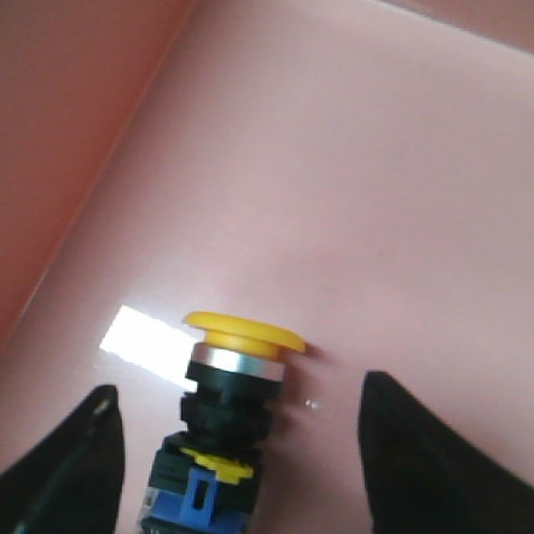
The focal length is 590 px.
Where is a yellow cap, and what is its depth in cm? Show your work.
Location: (231, 332)
Edge pixels: (184, 321), (303, 350)
Apparent span = √((303 − 184)² + (350 − 321)²) = 122 px
Actual span ≈ 3.7 cm
Depth = focal length × actual span ÷ apparent span = 590 × 3.7 ÷ 122 = 17.9 cm
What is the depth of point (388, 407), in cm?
9.8
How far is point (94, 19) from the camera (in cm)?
18.1
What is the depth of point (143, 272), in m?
0.211
